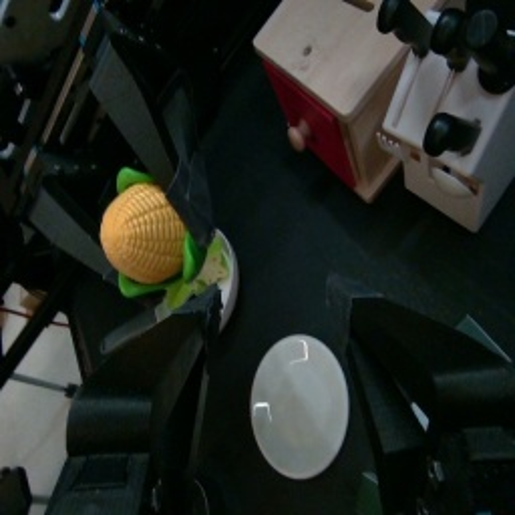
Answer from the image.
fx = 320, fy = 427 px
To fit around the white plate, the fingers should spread 10 centimetres.
